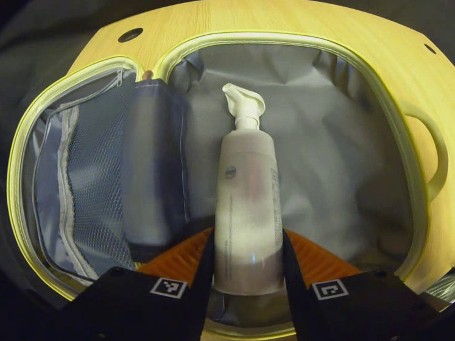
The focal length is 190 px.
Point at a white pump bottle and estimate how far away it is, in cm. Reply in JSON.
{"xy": [248, 225], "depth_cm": 11.5}
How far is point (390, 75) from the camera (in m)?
0.295
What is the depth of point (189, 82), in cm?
22.0
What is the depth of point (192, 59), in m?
0.204
